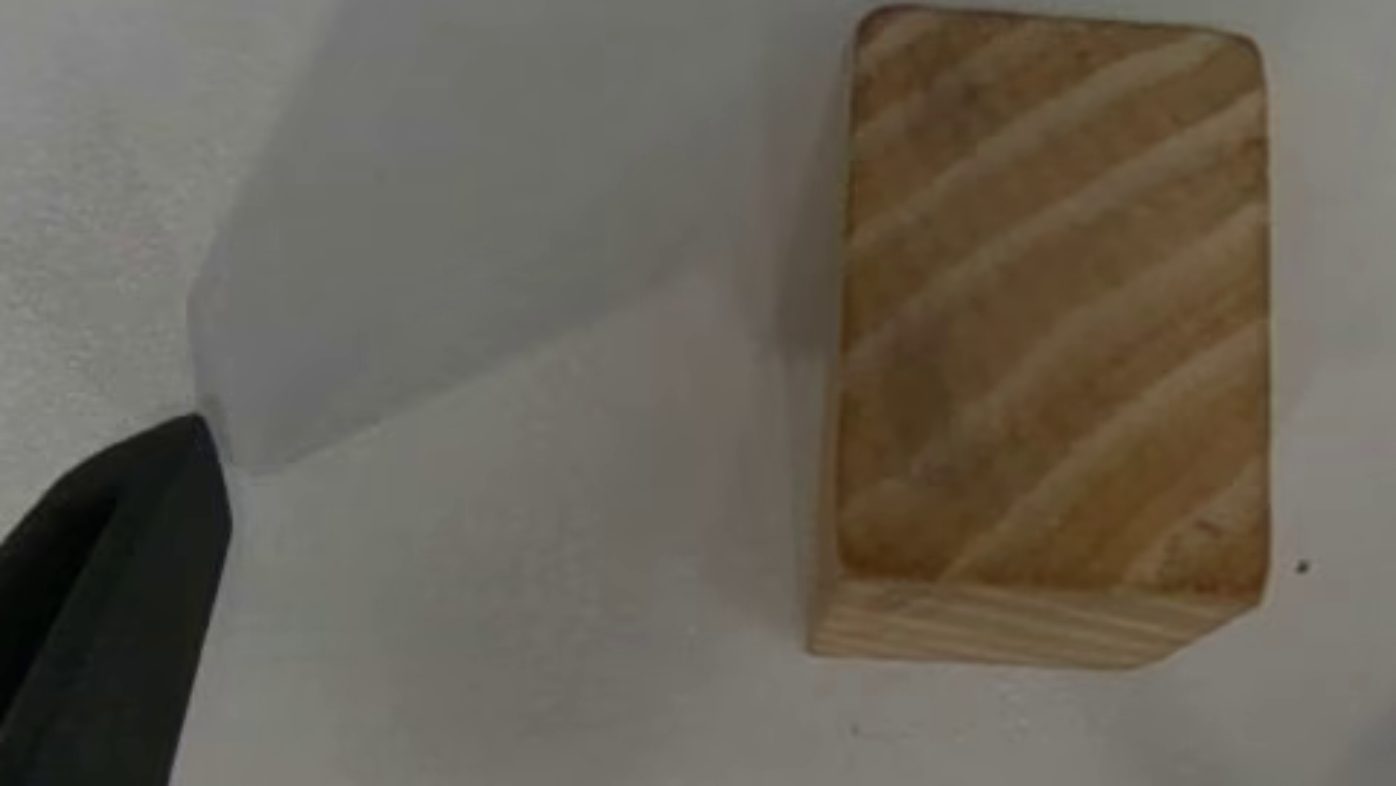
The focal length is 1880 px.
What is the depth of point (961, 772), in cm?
14.7
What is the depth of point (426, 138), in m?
0.118
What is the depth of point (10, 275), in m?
0.123
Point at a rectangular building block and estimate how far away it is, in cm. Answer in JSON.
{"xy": [1051, 312], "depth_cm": 10.9}
